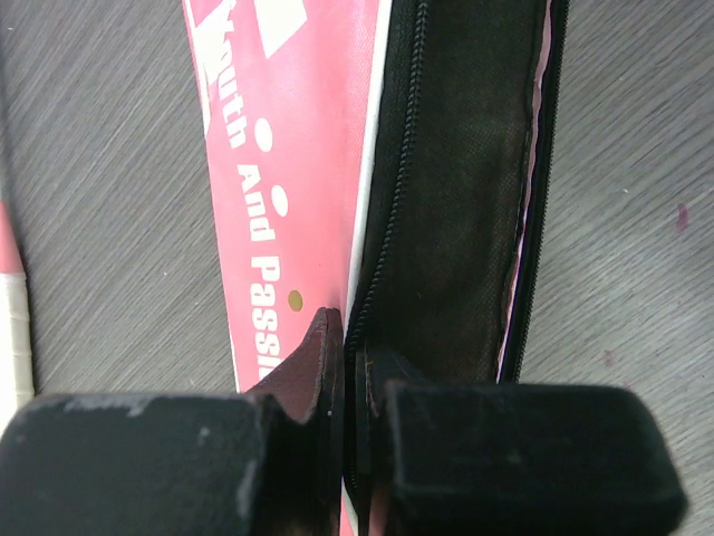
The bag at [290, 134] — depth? 16.4 cm
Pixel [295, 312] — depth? 17.0 cm
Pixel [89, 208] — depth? 25.7 cm
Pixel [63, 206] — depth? 26.4 cm
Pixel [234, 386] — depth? 23.6 cm
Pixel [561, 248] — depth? 18.1 cm
